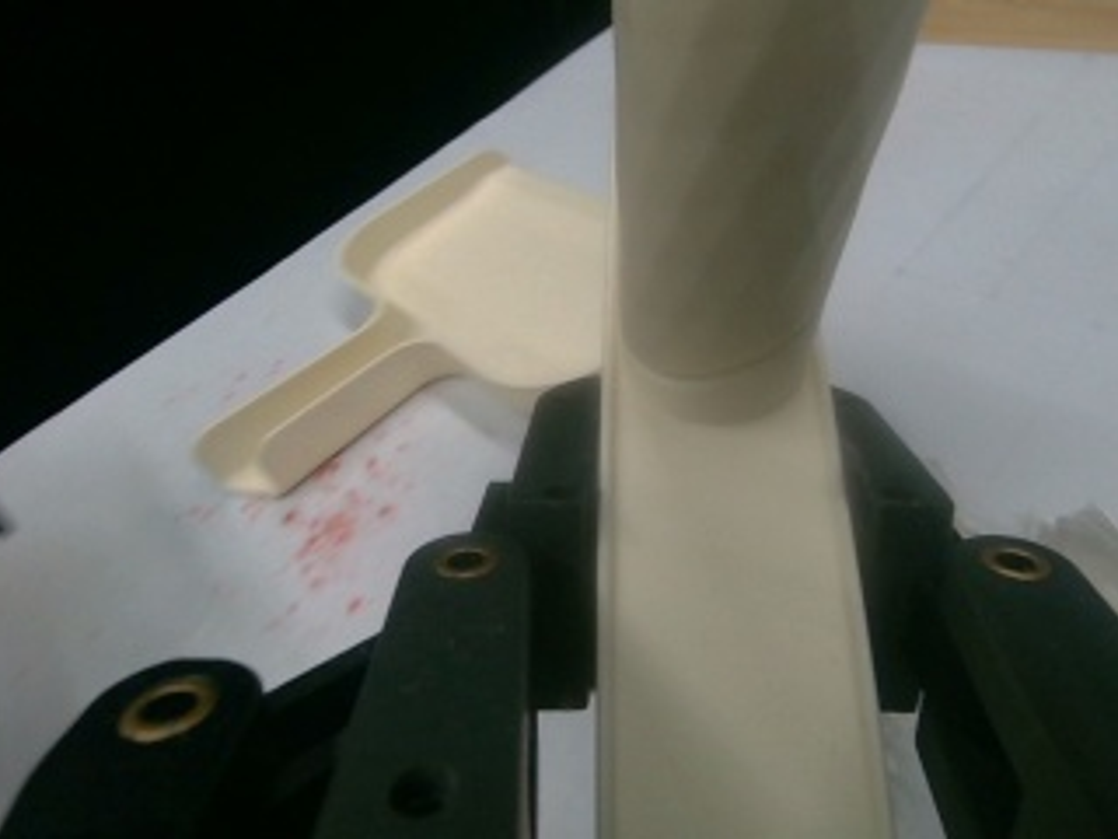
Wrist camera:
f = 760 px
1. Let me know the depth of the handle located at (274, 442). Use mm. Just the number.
244
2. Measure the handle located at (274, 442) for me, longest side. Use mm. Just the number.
86
